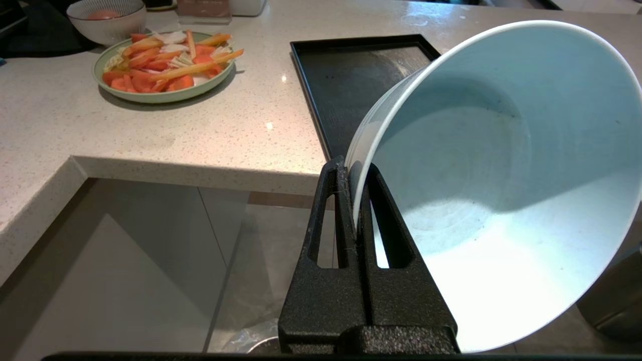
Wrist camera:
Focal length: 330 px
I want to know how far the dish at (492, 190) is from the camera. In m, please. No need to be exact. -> approximately 0.22 m
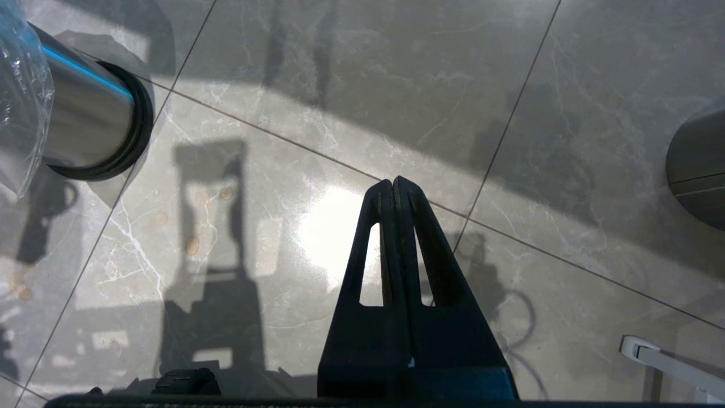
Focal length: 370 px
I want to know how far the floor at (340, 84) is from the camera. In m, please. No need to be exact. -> approximately 0.66 m
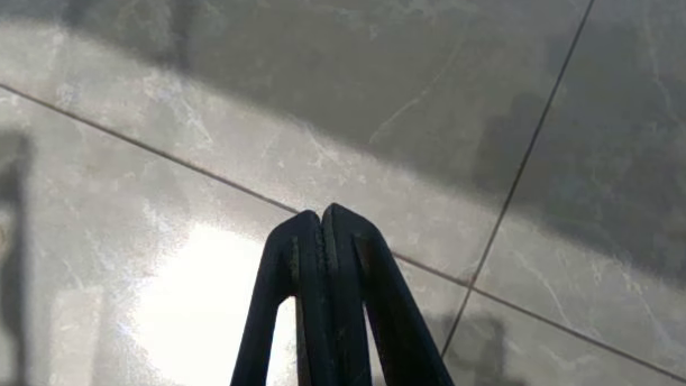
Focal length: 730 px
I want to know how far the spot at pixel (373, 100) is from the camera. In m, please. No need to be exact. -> approximately 0.66 m
